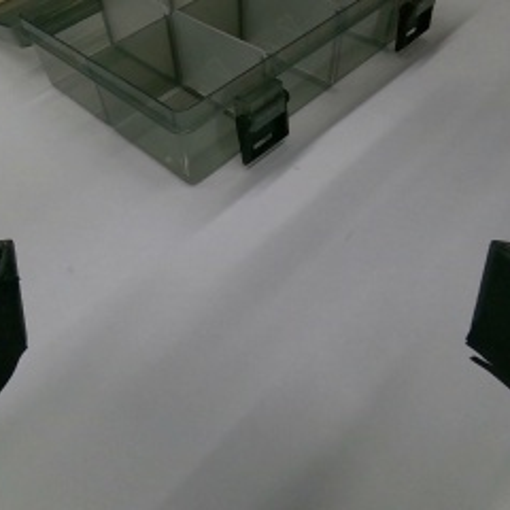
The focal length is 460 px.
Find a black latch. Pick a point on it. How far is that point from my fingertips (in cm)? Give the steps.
Where the fingertips would meet: at (255, 263), depth: about 11.2 cm
Black latch: at (262, 117), depth: about 19.4 cm
Forward = object depth - fingertip depth = 19.4 - 11.2 = 8.2 cm
Right of the fingertips: about 1.0 cm
Down from the fingertips: about -6.0 cm
Total distance = sqrt(forward^2 + right^2 + down^2) = sqrt(8.2^2 + 1.0^2 + (-6.0)^2) = 10.2 cm
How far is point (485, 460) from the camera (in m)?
0.13
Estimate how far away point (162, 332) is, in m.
0.17
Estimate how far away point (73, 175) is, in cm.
22.0
